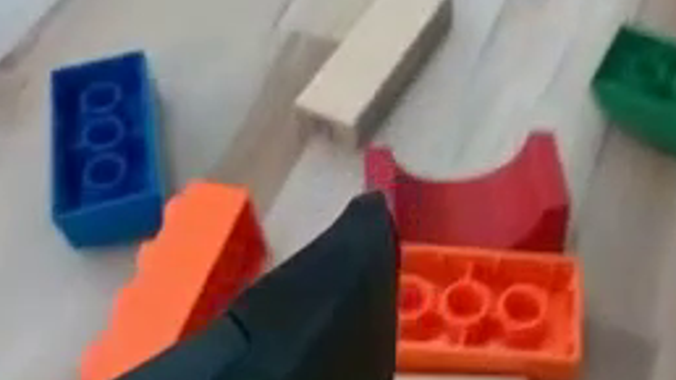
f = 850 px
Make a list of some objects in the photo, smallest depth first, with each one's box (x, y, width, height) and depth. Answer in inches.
red arch block: [364, 131, 205, 121]; 10.1 in
blue toy brick: [50, 52, 115, 194]; 10.7 in

